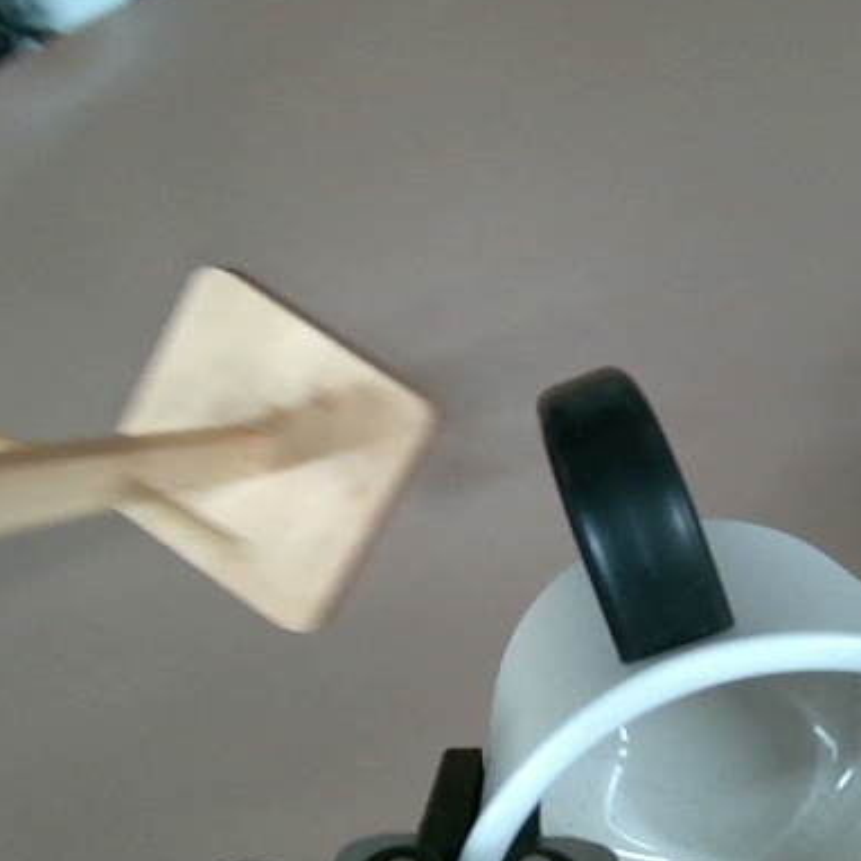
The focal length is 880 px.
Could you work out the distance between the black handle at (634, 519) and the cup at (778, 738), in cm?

It's about 10.5 centimetres.

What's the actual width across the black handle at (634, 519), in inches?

I'd put it at 0.6 inches.

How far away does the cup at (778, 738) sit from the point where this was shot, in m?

Roughly 0.192 metres from the viewpoint.

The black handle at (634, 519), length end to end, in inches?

Around 1.4 inches long.

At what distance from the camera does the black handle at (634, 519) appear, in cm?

The camera is 10.9 centimetres from the black handle at (634, 519).

